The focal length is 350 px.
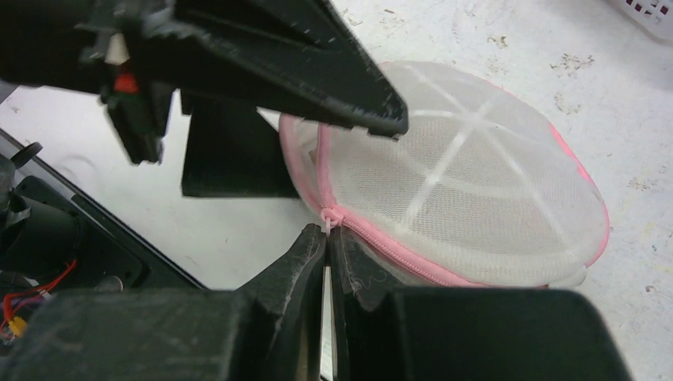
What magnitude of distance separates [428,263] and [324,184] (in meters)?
0.056

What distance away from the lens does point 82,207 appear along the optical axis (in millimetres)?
360

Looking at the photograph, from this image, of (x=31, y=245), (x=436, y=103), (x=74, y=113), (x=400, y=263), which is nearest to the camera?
(x=400, y=263)

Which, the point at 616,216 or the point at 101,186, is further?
the point at 101,186

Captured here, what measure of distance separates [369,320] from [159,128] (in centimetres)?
11.3

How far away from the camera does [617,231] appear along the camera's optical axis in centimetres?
25.9

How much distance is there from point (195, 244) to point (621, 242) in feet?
1.150

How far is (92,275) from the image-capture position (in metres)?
0.319

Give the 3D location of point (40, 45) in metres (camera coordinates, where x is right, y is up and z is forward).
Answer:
(-0.100, 0.049, 0.116)

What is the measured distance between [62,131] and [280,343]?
0.491 meters

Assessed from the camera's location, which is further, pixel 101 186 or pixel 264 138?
pixel 101 186

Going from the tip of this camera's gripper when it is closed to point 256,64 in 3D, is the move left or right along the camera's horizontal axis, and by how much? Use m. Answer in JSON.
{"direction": "left", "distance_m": 0.018}

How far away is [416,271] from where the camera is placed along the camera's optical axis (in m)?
0.141

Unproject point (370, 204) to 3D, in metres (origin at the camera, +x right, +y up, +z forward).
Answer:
(0.016, -0.006, 0.150)

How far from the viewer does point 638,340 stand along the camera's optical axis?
23.1 centimetres

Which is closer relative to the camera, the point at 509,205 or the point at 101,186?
the point at 509,205

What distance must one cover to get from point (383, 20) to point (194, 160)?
30.0 centimetres

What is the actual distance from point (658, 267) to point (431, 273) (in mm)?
221

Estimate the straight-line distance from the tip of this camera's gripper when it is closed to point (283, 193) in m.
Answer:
0.048

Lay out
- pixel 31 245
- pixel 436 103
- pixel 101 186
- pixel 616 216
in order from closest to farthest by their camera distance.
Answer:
1. pixel 436 103
2. pixel 616 216
3. pixel 31 245
4. pixel 101 186

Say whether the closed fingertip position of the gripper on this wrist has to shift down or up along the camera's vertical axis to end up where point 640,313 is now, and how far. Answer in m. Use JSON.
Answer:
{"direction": "down", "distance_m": 0.068}

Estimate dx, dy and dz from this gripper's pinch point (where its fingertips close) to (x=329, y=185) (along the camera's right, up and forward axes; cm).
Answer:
(0.1, 2.0, 0.5)

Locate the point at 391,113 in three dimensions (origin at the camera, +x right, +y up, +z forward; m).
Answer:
(0.019, 0.025, 0.115)

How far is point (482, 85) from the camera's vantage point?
7.83 inches

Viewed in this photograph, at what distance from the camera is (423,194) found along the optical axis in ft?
0.500

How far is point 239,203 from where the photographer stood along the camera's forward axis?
1.073 feet

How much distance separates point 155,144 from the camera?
0.149 meters
